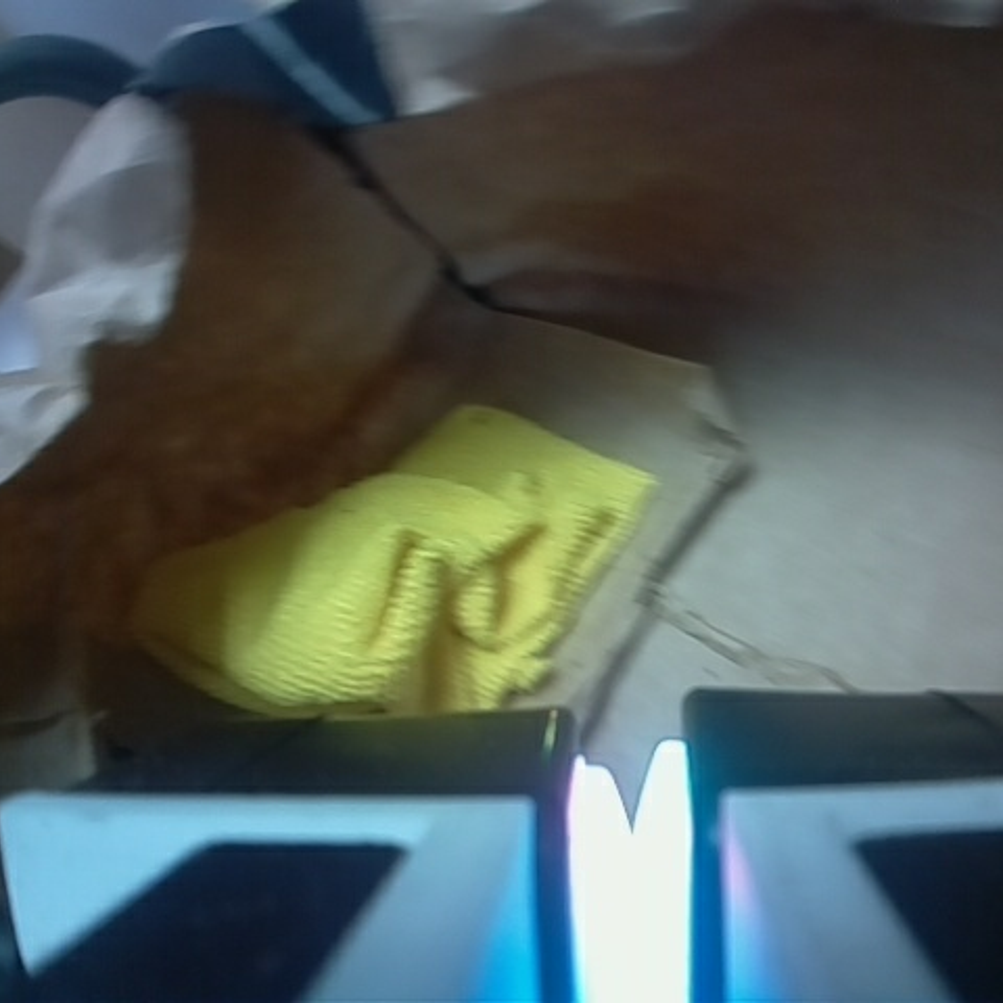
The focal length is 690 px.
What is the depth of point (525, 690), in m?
0.16
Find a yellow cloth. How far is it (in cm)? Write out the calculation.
Position in the image: (423, 590)
Endpoints: (211, 691), (642, 474)
Apparent size = sqrt((642 - 211)^2 + (691 - 474)^2) = 483 px
Real size ≈ 11.0 cm
Distance from the camera = focal length * real size / apparent size = 690 * 11.0 / 483 = 15.7 cm
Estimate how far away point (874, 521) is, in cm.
15.3
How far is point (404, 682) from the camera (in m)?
0.15
